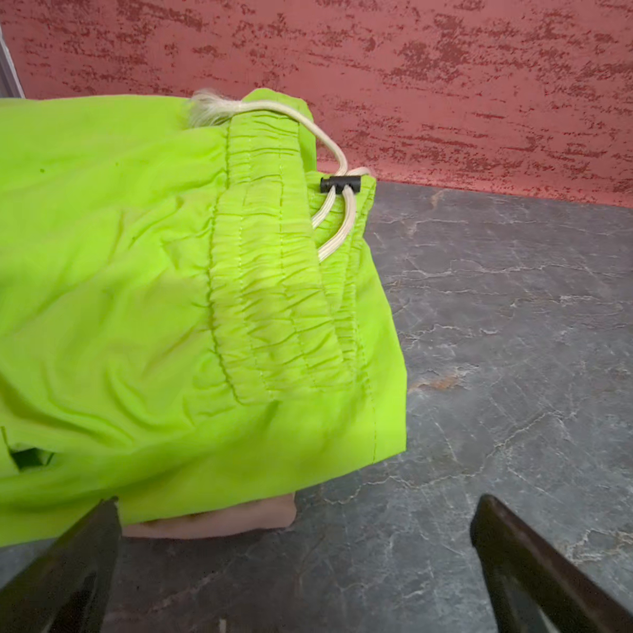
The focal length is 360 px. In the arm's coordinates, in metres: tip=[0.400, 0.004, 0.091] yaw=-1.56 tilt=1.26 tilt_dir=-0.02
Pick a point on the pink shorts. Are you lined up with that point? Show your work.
Pink shorts: pixel (227, 521)
Going straight down, the gripper lands at: (271, 588)
Error right in the picture: about -0.022 m
Error up in the picture: about 0.021 m
Picture right, in the arm's axes = (cos(yaw), sin(yaw)) = (cos(-1.56), sin(-1.56)) = (0.011, -1.000)
Picture up, in the arm's axes = (-sin(yaw), cos(yaw)) = (1.000, 0.011)
Move = error right * picture right + error up * picture up = -0.022 * (0.011, -1.000) + 0.021 * (1.000, 0.011) = (0.021, 0.022) m
New position = tip + move = (0.400, 0.004) + (0.021, 0.022) = (0.421, 0.026) m
Length of the move = sqrt(0.021^2 + 0.022^2) = 0.030 m
Lined up (within 0.02 m)? 0.030 >= 0.02, so no
